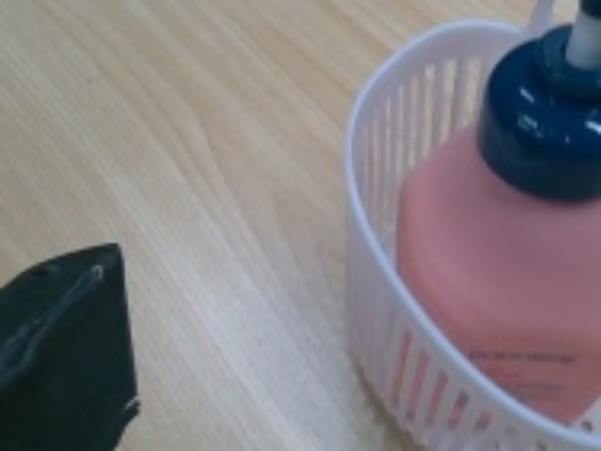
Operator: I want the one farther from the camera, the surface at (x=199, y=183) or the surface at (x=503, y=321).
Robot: The surface at (x=199, y=183).
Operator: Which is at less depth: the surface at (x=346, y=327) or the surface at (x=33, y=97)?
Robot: The surface at (x=346, y=327).
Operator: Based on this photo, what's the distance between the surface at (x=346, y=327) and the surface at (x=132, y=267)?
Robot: About 9.1cm.
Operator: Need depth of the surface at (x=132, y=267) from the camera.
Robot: About 28.8cm.
